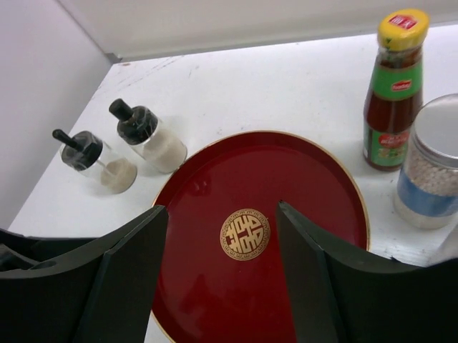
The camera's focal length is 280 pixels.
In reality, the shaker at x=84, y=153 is 6 cm wide.
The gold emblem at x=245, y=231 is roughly 7 cm across.
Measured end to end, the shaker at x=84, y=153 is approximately 15 cm.
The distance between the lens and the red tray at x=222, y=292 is 35 cm.
